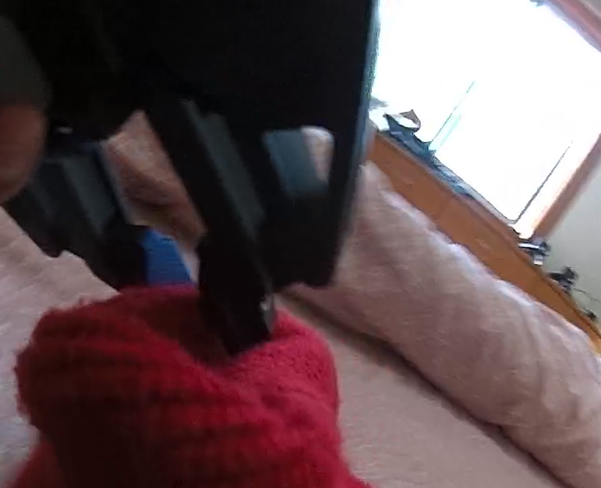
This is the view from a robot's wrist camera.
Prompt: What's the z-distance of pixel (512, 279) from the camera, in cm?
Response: Around 225.3 cm.

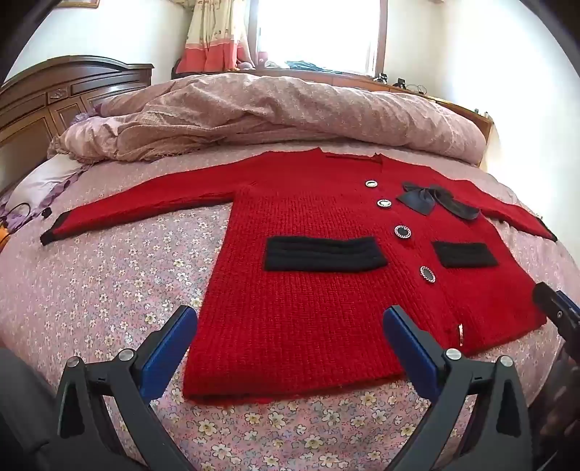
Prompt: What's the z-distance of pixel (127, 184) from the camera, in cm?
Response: Around 38.0 cm.

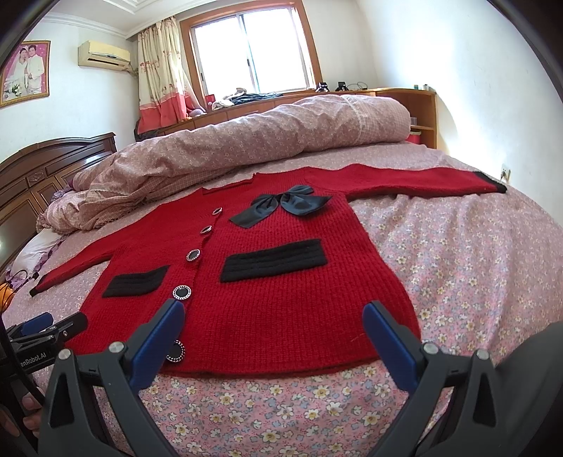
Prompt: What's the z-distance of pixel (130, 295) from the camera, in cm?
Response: Around 23.4 cm.

